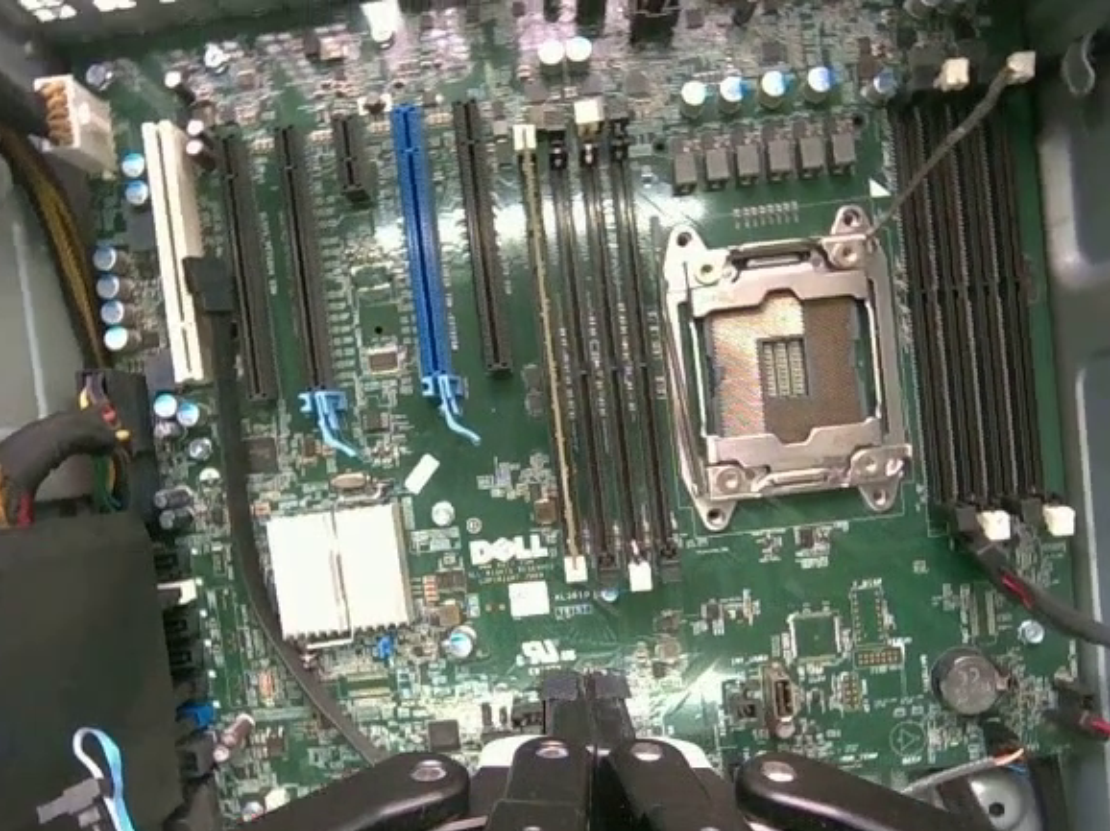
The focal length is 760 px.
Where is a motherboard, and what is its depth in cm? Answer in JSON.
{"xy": [602, 398], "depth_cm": 25.8}
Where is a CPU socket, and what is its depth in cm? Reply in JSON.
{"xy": [784, 382], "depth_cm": 25.6}
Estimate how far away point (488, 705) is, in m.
0.267
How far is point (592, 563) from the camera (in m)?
0.255
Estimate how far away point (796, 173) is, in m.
0.254
